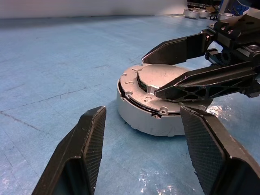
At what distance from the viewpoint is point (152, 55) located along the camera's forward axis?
171 millimetres

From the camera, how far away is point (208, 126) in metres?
0.07

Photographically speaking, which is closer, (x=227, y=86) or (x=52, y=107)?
(x=227, y=86)

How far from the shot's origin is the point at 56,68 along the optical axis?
0.867 feet

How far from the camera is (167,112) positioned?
0.13m

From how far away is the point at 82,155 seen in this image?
6.2 centimetres

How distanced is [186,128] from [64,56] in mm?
280

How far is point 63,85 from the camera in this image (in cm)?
22.1

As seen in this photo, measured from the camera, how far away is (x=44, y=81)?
0.23m

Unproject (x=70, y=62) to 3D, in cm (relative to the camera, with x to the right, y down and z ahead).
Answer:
(-10.7, -6.6, 28.8)

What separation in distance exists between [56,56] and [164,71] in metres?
0.23

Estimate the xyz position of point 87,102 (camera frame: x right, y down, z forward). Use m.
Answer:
(-0.051, 0.003, 0.196)

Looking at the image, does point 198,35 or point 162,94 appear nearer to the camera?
point 162,94

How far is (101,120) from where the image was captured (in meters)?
0.09

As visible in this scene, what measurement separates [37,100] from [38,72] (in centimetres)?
7.8

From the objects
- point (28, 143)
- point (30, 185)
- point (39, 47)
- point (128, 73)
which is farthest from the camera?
point (39, 47)

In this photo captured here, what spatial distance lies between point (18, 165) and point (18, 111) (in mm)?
71
